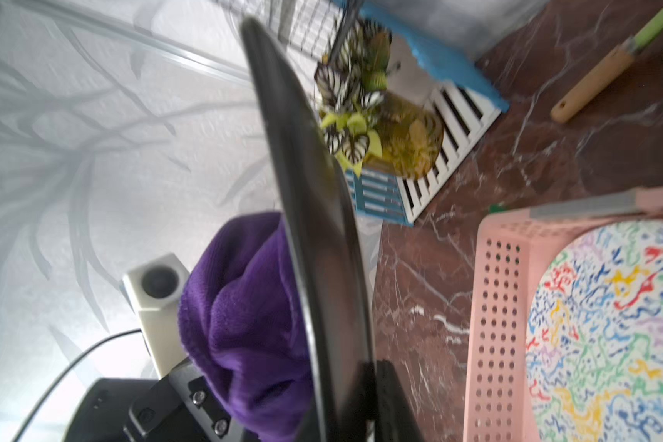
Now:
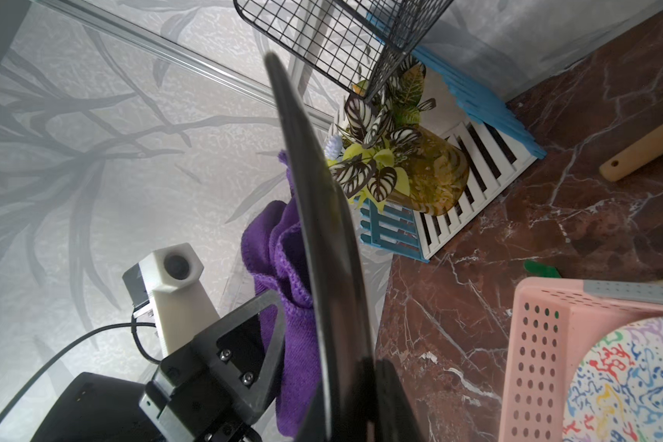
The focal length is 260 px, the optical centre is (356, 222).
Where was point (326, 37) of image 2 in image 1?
[297, 11]
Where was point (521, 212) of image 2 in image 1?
[489, 164]
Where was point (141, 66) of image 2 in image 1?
[118, 59]
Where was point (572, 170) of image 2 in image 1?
[531, 118]
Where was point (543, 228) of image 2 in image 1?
[507, 176]
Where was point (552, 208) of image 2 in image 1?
[515, 156]
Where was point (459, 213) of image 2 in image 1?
[436, 174]
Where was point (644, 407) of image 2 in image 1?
[583, 310]
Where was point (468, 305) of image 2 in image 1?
[448, 257]
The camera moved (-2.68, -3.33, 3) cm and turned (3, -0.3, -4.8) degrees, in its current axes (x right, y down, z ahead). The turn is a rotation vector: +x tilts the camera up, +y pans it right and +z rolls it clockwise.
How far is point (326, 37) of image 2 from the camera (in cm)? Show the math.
Same point in image 1: (297, 11)
Lens distortion: small, but non-square pixels can throw off triangulation
Depth by eye ≈ 48.4 cm
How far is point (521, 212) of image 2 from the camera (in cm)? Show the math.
Same point in image 1: (489, 164)
Lens distortion: small
Without the rotation = (489, 164) rotated by (-3, 0.3, 4.8) degrees = (493, 189)
Shift in x = 493 - 521 = -28 px
Pixels from centre = 493 - 356 = 137 px
Depth = (focal length · move right - pixels from centre · move ahead) / shift = (260 · (-2.68) - 137 · 3) / (-28) = (-696.8 - 411) / (-28) = -1107.8 / (-28) = 39.6 cm
